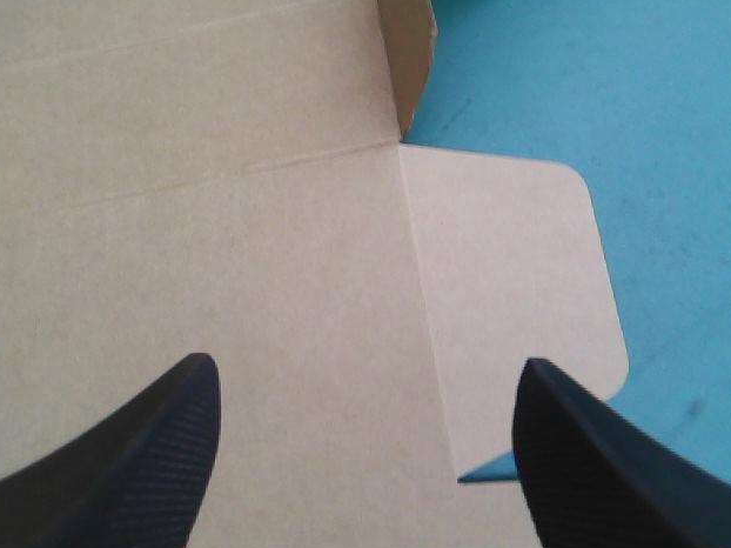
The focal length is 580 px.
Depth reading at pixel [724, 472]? Around 30.0 cm.
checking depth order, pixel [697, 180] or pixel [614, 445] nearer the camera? Pixel [614, 445].
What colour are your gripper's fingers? Black or dark grey
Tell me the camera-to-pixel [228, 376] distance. Around 33.2 cm.
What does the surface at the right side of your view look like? It is a plain blue surface with a few darker smudges.
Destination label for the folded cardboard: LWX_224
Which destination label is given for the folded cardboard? The folded cardboard's destination label is LWX_224.
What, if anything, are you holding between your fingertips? Nothing visible between them is clearly gripped
